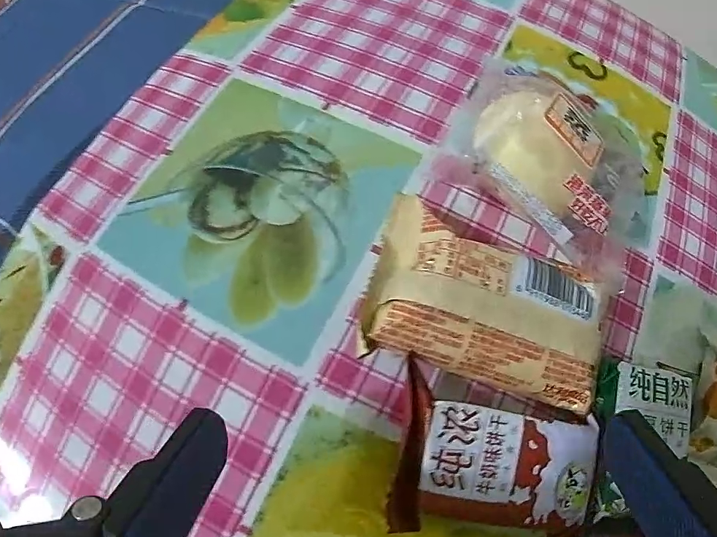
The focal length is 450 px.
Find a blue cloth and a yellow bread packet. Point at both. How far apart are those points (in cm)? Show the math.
Blue cloth: at (101, 16), depth ≈ 22.7 cm
Yellow bread packet: at (502, 318), depth ≈ 15.1 cm
Offset in the image plane ≈ 33.6 cm
Depth offset = 22.7 - 15.1 = 7.6 cm
Straight-line distance = √(offset in the image plane² + depth offset²) = √(33.6² + 7.6²) = 34.4 cm
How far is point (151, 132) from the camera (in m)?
0.193
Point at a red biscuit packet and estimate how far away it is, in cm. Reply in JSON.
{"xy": [470, 463], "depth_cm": 13.6}
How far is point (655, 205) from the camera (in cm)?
21.7
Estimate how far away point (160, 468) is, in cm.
7.4
